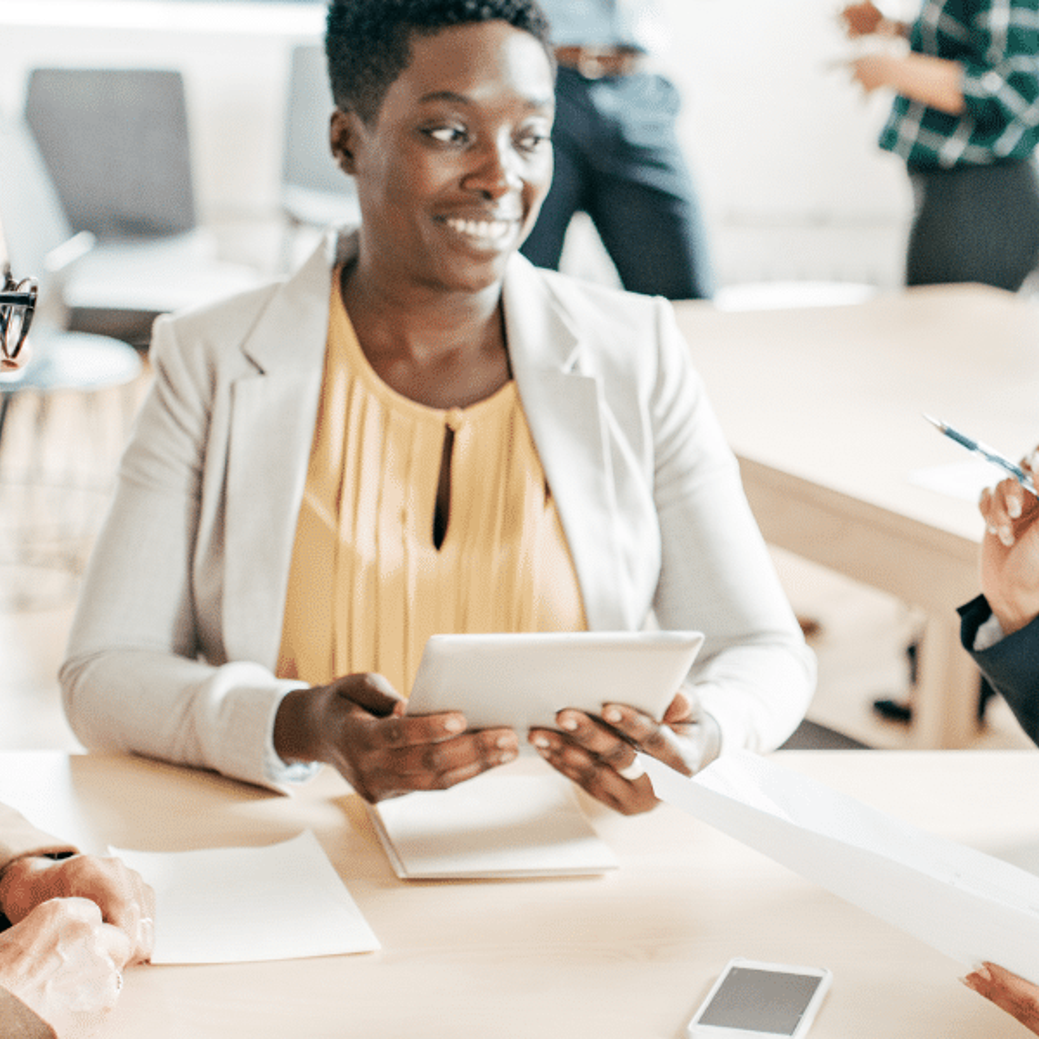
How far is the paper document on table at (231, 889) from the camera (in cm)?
150.8
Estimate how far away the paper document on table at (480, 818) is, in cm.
163.9
